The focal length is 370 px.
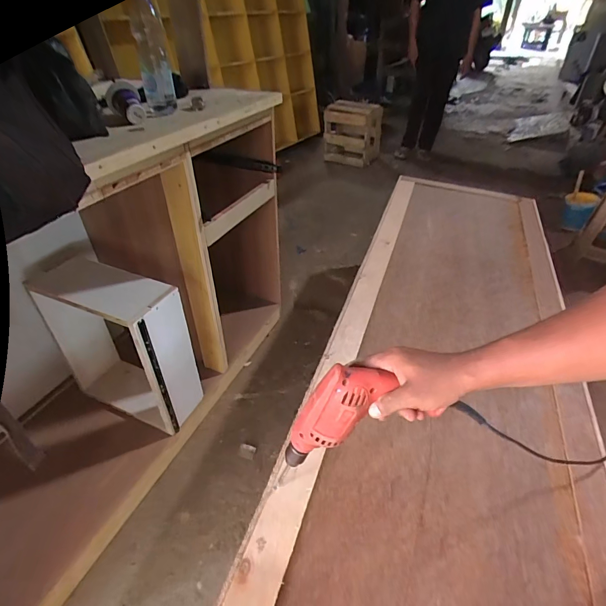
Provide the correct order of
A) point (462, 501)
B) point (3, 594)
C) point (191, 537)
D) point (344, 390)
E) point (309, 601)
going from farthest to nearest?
point (191, 537)
point (3, 594)
point (462, 501)
point (309, 601)
point (344, 390)

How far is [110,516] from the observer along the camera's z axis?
102.7 centimetres

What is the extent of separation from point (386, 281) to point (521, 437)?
1.747ft

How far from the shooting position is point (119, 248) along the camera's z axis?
1193mm

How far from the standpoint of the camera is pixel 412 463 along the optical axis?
68.9 cm

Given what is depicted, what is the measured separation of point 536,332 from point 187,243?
877 mm

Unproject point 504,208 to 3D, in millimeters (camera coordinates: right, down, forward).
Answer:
(844, -398, 1563)

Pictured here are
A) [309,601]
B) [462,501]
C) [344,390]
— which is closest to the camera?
[344,390]

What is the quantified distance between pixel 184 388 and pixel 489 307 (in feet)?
3.140

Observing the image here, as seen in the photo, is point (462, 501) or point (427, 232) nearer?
point (462, 501)

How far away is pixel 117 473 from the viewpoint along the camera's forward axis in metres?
1.099

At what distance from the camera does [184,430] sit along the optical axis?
4.011 ft

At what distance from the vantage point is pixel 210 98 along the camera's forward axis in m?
1.014

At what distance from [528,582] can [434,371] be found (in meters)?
0.410

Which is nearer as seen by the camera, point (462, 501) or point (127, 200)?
point (462, 501)

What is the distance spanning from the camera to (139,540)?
1.006 metres

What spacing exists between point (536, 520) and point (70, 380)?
133.5 cm

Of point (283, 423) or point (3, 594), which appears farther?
point (283, 423)

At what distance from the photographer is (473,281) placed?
1.161 metres

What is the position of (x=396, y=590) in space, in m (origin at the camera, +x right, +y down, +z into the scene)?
(0.137, 0.421, 0.545)

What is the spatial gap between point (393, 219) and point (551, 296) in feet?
1.929

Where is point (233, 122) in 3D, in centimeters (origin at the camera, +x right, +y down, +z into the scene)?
(-18.2, -47.5, 98.0)

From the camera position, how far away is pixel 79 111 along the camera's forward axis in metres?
0.710
